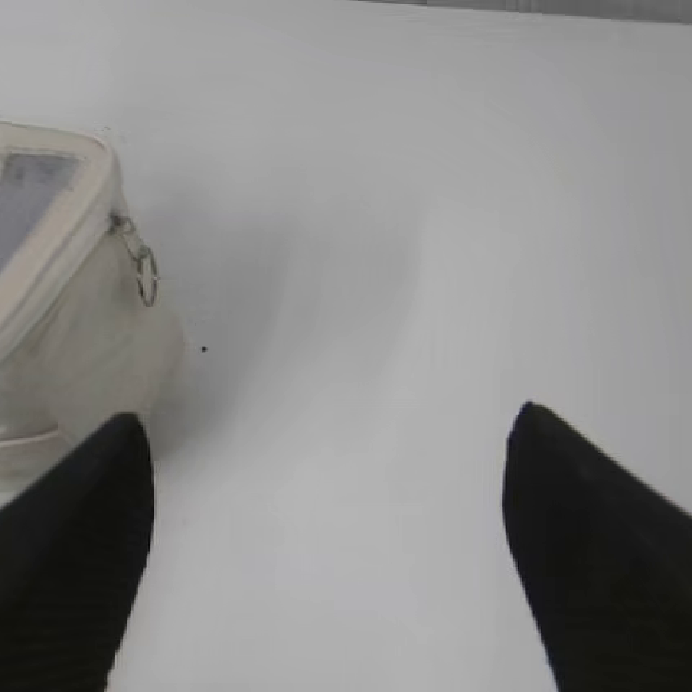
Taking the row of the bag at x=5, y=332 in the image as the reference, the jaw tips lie below it.
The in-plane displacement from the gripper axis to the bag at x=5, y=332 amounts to 11.5 centimeters to the left and 3.7 centimeters down.
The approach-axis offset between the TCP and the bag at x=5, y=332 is 13.5 centimeters.
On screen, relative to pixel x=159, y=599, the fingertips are higher.
